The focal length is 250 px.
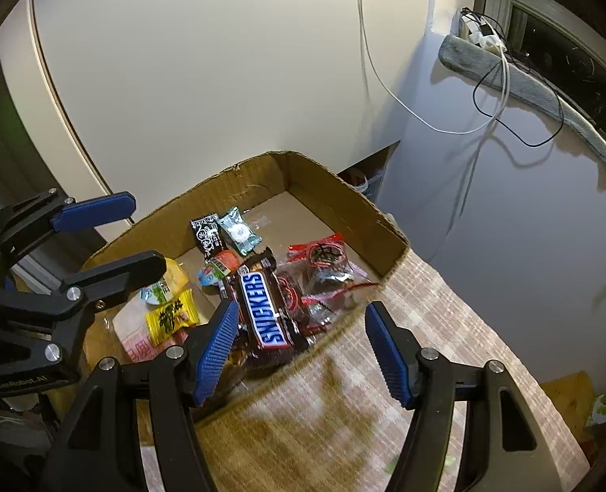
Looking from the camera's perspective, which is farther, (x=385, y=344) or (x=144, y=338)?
(x=144, y=338)

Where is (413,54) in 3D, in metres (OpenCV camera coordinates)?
(0.246, -0.420, 0.378)

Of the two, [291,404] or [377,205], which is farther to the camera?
[377,205]

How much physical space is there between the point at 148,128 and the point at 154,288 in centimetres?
17.0

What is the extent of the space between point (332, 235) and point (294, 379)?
137 millimetres

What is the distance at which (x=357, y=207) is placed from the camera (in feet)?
0.686

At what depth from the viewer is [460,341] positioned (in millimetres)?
192

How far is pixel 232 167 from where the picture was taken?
226mm

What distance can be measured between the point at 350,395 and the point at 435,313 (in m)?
0.114

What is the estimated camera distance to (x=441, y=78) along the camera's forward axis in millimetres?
392

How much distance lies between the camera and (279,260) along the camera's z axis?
0.232 metres

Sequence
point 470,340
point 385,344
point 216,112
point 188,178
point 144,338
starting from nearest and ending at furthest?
point 385,344 < point 144,338 < point 470,340 < point 216,112 < point 188,178

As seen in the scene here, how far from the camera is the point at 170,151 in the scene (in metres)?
0.241

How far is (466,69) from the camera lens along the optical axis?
1.066ft

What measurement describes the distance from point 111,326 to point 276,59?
35.2cm

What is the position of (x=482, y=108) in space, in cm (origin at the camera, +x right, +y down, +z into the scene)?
(38.6, -29.2, 35.8)

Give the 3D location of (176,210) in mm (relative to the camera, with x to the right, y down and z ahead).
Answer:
(-117, -32, 205)

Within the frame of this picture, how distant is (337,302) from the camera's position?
16.9cm

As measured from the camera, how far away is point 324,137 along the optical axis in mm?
412

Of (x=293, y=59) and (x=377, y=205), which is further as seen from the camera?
(x=377, y=205)

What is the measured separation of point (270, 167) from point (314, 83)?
0.180m

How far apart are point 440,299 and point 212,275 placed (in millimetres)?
221

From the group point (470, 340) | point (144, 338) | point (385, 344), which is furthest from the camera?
point (470, 340)
